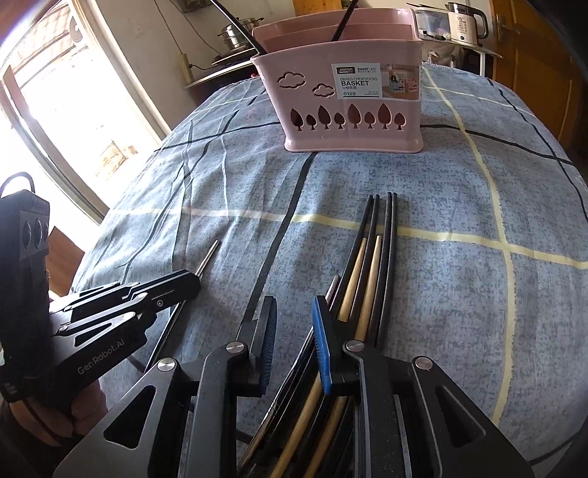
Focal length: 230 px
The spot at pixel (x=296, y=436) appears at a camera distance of 90 millimeters.
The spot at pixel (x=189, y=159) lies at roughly 290 millimeters from the camera.
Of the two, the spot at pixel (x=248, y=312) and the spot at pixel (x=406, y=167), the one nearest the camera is the spot at pixel (x=248, y=312).
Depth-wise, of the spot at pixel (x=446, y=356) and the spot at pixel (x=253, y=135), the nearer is the spot at pixel (x=446, y=356).
